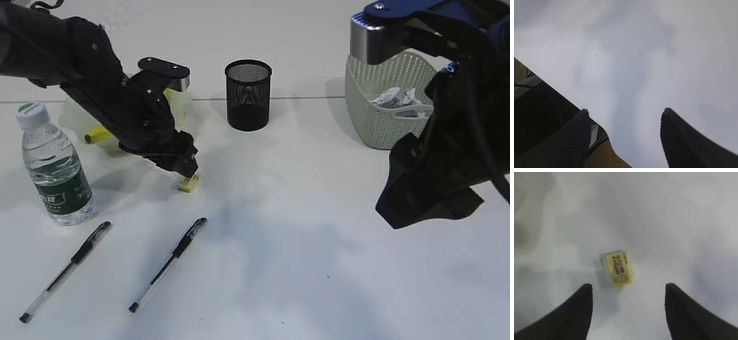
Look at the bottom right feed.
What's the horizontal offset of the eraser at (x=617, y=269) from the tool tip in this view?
left: 1 centimetre
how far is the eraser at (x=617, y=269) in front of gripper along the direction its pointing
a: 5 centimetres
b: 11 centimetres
a
